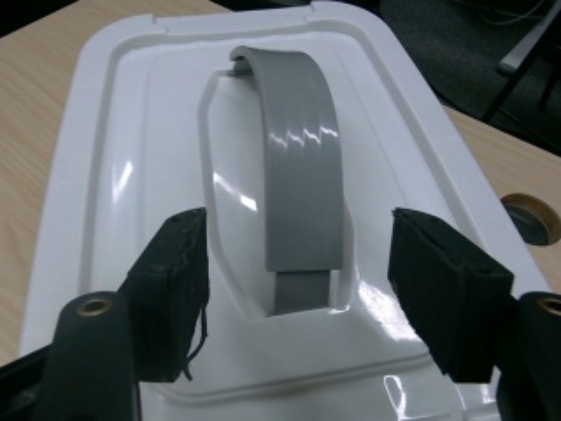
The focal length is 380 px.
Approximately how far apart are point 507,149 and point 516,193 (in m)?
0.050

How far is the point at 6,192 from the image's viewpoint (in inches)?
11.90

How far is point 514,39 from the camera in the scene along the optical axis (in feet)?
5.165

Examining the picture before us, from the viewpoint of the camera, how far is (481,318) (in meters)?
0.072

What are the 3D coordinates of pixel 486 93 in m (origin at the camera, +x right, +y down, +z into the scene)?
(0.730, -0.414, 1.374)

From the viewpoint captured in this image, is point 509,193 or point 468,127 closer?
point 509,193

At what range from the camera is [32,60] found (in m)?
0.400

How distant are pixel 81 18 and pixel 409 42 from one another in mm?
1401

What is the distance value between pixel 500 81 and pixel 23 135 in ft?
5.091

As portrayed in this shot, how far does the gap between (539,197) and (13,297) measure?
1.340 feet

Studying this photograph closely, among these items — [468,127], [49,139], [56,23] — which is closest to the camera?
[49,139]

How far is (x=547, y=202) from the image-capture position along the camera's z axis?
0.317m

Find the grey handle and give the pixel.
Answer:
[295,167]

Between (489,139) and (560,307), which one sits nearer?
(560,307)

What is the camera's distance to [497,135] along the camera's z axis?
0.359m

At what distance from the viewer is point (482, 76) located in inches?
56.39

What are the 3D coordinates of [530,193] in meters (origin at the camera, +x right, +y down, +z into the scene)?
(0.206, -0.014, 0.322)

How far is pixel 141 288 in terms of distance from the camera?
0.068m
